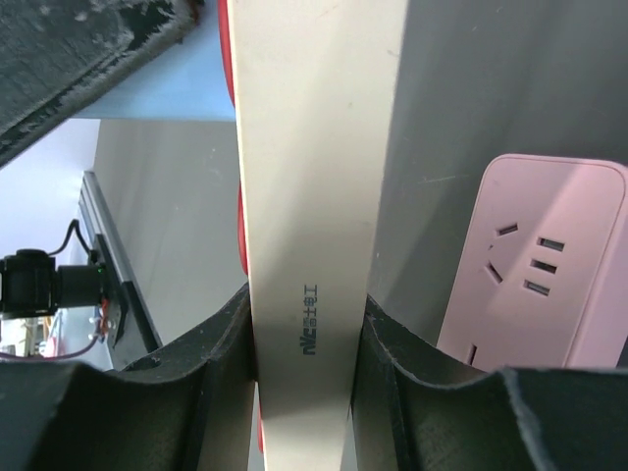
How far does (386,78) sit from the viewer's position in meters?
0.067

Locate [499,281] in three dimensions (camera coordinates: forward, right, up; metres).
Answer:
(0.118, 0.057, -0.013)

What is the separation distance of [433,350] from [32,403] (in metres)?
0.074

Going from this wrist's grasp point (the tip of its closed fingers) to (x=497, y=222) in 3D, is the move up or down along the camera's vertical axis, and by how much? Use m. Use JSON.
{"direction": "up", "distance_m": 0.025}

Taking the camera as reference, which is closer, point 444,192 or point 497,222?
point 497,222

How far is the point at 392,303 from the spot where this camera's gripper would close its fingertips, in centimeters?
5.5

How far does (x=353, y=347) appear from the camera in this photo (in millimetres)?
102

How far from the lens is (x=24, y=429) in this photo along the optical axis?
31mm

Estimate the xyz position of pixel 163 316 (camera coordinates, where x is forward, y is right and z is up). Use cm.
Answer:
(41.7, -16.4, -8.5)

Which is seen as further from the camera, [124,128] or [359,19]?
[124,128]

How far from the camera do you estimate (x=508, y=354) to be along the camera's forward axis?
0.112 meters

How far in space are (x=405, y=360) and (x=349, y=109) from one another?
0.166ft

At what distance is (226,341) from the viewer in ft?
0.289

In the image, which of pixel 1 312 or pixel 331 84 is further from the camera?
pixel 1 312

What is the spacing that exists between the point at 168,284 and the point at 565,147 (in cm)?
37.4

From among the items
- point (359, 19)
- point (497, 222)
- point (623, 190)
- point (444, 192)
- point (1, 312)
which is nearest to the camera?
point (359, 19)

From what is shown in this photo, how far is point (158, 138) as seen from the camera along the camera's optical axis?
0.439 m

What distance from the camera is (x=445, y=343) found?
0.437 feet

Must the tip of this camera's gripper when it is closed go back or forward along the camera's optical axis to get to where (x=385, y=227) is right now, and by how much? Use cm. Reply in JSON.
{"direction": "forward", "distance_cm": 3.9}

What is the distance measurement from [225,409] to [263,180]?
48 mm

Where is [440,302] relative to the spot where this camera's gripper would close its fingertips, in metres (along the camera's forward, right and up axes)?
(0.016, 0.058, -0.007)

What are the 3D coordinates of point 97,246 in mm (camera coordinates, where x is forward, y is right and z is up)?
(621, -352, -13)

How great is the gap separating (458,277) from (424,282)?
4.1 cm

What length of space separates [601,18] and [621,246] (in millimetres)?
81

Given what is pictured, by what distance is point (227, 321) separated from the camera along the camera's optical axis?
0.102 m

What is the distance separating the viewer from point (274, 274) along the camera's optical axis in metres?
0.090

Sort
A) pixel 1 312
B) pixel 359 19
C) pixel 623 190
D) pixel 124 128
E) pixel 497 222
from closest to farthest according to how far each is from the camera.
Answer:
pixel 359 19
pixel 623 190
pixel 497 222
pixel 1 312
pixel 124 128
